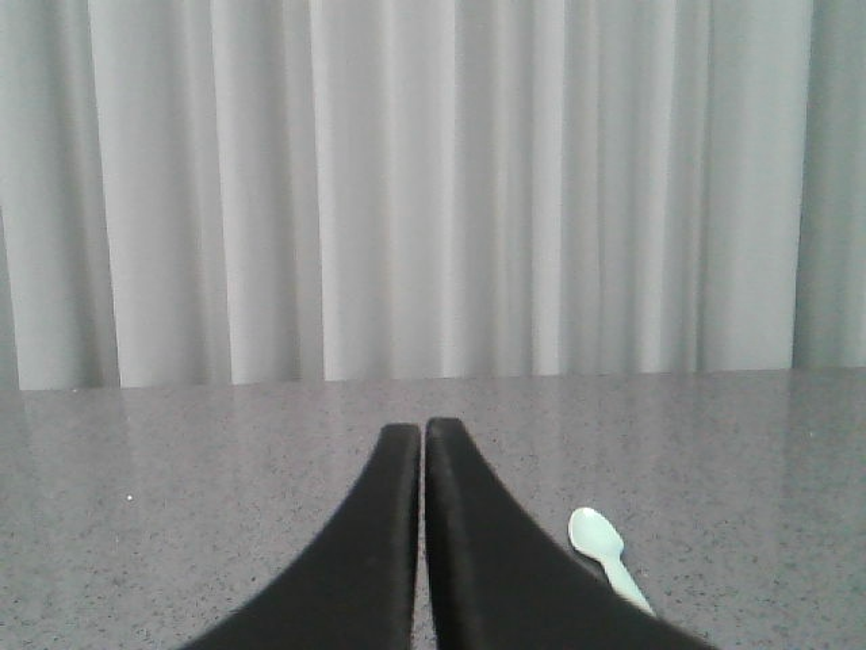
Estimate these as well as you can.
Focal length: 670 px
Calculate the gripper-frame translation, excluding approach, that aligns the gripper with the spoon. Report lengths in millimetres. Right: 117 millimeters, down: 233 millimeters
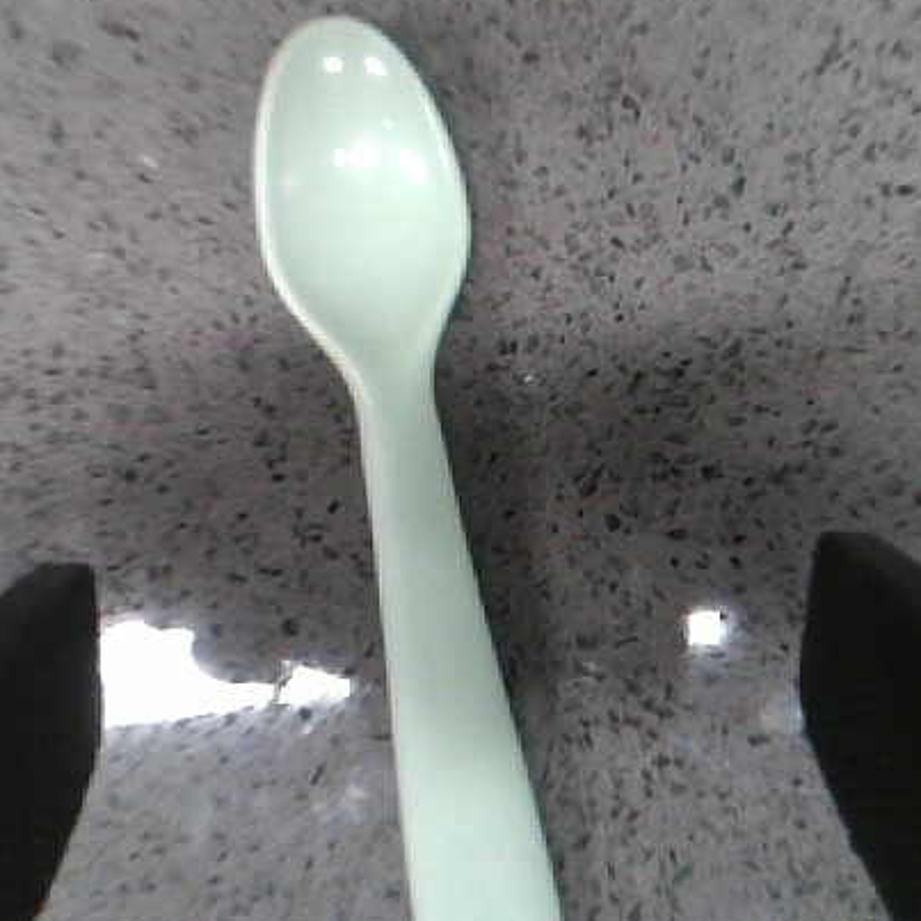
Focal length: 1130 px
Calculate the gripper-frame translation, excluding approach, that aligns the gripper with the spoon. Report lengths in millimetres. Left: 13 millimeters, up: 31 millimeters
